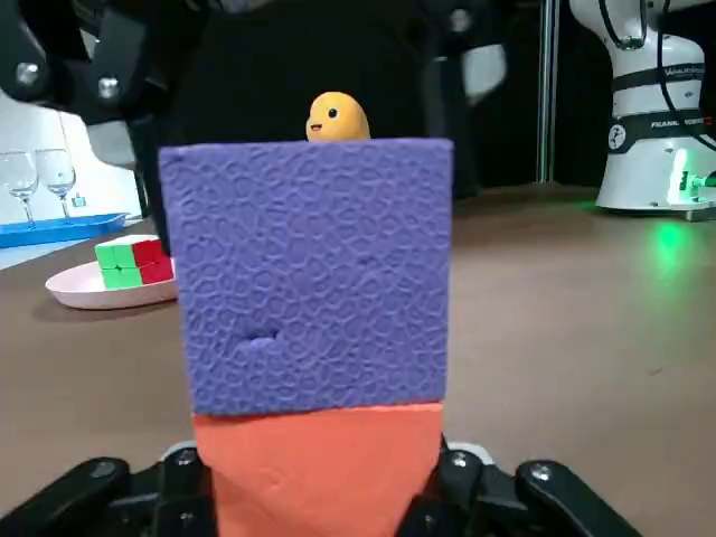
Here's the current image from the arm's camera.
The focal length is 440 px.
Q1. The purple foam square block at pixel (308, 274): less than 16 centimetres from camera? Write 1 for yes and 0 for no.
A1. 1

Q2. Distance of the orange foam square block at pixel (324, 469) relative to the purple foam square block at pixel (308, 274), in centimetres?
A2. 4.6 centimetres.

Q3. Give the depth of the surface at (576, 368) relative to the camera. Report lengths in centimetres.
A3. 23.6 centimetres.

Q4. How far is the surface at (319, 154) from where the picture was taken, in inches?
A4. 3.3 inches.

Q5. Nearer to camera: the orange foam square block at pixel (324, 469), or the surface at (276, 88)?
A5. The orange foam square block at pixel (324, 469).

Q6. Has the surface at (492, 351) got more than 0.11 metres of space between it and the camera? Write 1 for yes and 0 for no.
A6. 1

